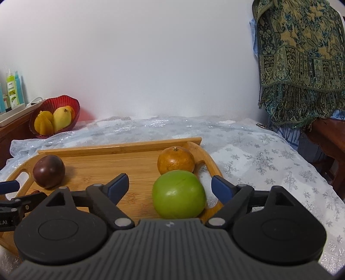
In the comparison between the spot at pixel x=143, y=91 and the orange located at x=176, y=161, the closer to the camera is the orange located at x=176, y=161.
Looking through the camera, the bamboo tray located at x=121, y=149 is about 30.4cm away.
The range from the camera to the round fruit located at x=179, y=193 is 14.6cm.
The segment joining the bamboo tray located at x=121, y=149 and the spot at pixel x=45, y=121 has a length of 32.6cm.
